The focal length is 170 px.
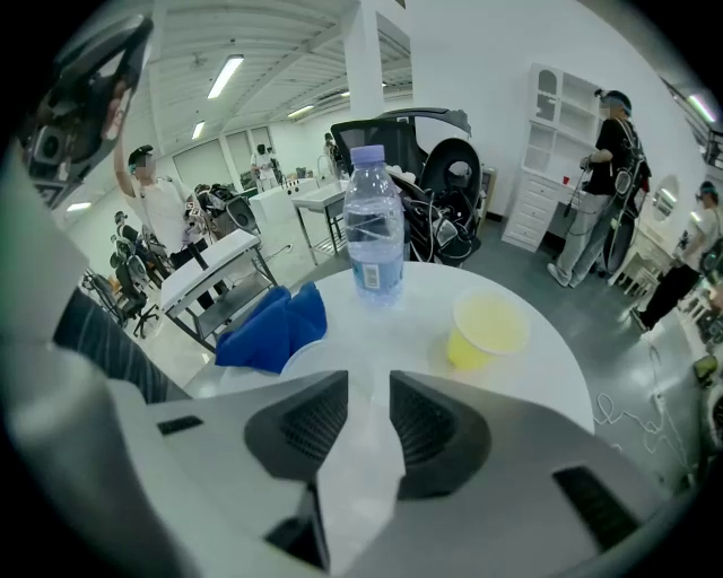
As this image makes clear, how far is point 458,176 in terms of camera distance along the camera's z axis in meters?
0.714

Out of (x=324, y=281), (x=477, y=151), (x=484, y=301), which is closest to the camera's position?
(x=484, y=301)

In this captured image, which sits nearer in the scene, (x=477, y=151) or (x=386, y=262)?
(x=386, y=262)

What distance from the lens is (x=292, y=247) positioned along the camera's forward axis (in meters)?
2.166

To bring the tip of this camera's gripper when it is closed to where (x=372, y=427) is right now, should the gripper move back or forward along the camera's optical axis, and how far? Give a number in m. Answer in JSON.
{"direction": "forward", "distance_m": 0.032}

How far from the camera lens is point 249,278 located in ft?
3.821

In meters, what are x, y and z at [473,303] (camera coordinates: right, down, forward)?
(0.096, 0.015, 0.141)

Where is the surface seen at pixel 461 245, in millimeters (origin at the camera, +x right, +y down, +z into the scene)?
(399, -179, 670)

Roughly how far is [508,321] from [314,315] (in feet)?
0.664

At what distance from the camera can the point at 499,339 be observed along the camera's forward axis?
0.114 meters

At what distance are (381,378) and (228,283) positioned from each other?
234.4 cm

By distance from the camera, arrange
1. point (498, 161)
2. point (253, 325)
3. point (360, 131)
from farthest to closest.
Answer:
point (498, 161) → point (360, 131) → point (253, 325)

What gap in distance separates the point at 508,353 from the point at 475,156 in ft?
2.597

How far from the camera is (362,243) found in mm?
173

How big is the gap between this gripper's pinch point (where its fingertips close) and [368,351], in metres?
0.095

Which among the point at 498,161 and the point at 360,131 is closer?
the point at 360,131

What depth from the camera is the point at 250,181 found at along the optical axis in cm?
432.1

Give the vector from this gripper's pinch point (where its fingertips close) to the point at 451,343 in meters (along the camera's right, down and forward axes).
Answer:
(0.094, 0.007, 0.058)

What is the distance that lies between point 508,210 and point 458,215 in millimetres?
1427

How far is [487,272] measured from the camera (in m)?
1.212

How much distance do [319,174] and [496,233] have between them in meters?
4.954

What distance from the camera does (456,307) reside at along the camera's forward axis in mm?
140

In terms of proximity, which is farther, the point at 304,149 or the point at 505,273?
the point at 304,149

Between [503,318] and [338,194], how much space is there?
145.9 cm

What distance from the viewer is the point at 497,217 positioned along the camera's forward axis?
178.4 centimetres

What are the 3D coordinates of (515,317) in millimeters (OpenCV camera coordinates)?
(133, 28, 124)

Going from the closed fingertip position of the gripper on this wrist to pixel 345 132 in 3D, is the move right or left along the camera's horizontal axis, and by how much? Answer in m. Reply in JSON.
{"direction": "left", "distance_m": 0.098}
